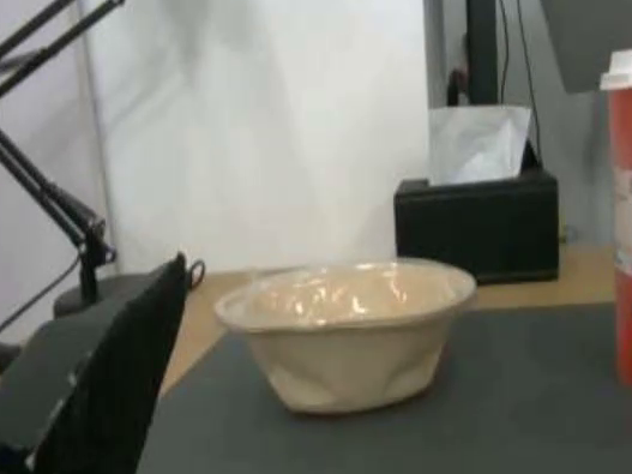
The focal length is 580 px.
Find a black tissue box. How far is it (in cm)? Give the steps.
Location: (494, 229)
Edges: (396, 236), (559, 223)
Size in the image = √((559 - 396)² + (236 - 223)²) = 164 px
True size ≈ 19.9 cm
Depth = focal length × true size / size in the image = 580 × 19.9 / 164 = 70.4 cm
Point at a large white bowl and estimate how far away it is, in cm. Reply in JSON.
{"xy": [347, 337], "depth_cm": 42.2}
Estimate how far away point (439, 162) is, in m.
0.75
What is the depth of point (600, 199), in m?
2.76
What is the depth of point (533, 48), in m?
2.69
